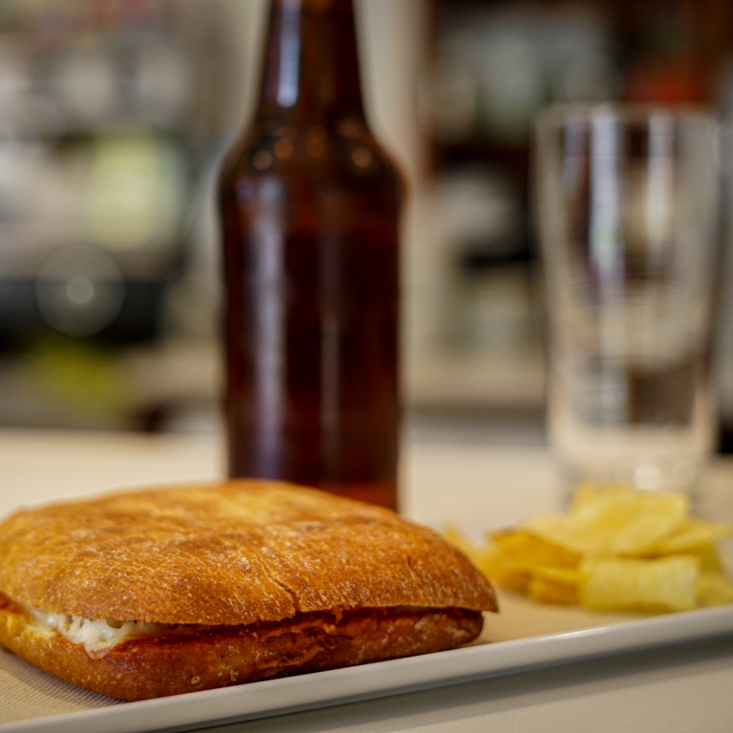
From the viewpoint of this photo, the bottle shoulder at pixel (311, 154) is 545 mm away.
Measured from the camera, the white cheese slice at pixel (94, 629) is 401 mm away.
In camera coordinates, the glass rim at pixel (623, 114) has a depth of 620 mm.
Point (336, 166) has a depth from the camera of 545 mm.
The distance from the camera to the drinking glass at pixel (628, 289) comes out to 619 mm.
